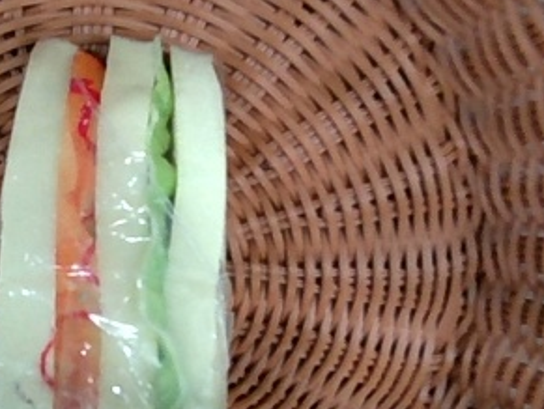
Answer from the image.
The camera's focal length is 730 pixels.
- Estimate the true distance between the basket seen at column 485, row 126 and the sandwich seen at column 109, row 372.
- 0.117 metres
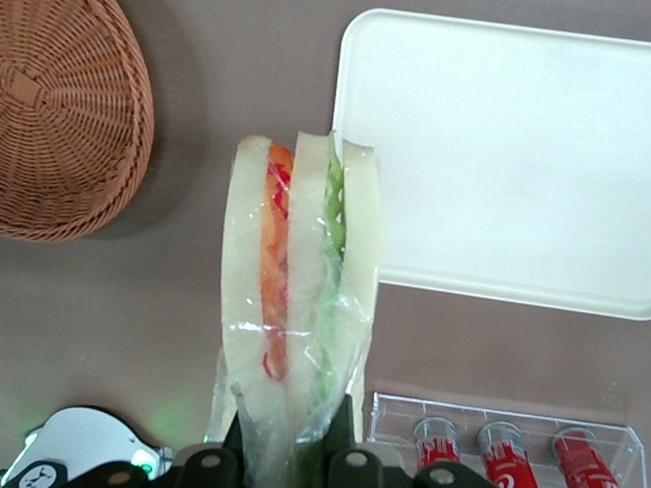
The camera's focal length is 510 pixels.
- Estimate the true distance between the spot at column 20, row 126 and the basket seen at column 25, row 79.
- 0.050 metres
